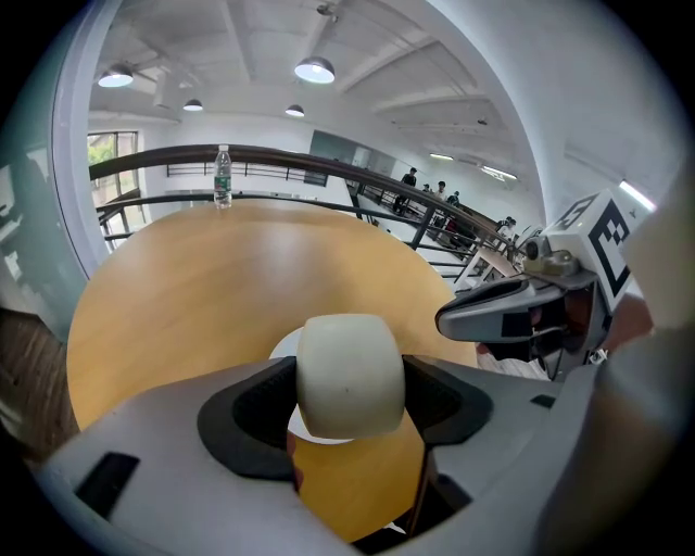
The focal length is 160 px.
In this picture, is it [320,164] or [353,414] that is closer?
[353,414]

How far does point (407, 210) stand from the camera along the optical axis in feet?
16.186

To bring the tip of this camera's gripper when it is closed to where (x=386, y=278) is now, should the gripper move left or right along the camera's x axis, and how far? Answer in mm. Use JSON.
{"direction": "right", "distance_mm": 90}

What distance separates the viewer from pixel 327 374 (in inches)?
2.64

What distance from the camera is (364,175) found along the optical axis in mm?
776

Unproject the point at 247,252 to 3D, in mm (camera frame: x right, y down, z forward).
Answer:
(-225, -54, 334)

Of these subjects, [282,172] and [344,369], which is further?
[282,172]

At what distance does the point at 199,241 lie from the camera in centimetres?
31.5

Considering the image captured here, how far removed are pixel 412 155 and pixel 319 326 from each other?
27.828ft

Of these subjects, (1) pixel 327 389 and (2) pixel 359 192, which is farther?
(2) pixel 359 192

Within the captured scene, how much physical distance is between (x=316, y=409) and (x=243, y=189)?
245.91 inches

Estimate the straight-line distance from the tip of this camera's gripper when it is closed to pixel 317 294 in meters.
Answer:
0.197

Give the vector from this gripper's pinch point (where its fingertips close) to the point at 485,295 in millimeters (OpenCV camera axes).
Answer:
(116, -36, 9)

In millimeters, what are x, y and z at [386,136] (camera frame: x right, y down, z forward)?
(1536, -5522, 5183)

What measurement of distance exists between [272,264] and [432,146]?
27.384ft

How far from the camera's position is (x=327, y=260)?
39.6cm

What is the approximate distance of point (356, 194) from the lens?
5.462 metres

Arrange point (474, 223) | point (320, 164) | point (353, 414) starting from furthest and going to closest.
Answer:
point (474, 223), point (320, 164), point (353, 414)

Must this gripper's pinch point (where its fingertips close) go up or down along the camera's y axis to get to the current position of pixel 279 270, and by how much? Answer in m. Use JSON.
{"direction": "up", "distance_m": 0.064}

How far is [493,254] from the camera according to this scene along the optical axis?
1539mm

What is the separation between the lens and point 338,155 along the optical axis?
5.291m

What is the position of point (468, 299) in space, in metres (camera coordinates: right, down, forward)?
(0.109, 0.020, 0.126)

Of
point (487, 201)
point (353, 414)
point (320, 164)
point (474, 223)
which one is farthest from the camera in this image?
point (487, 201)

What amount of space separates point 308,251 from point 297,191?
18.797 feet

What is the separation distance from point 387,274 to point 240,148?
2.529 ft

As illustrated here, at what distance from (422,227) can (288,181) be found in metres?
5.680

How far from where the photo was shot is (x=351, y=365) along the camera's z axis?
69 mm
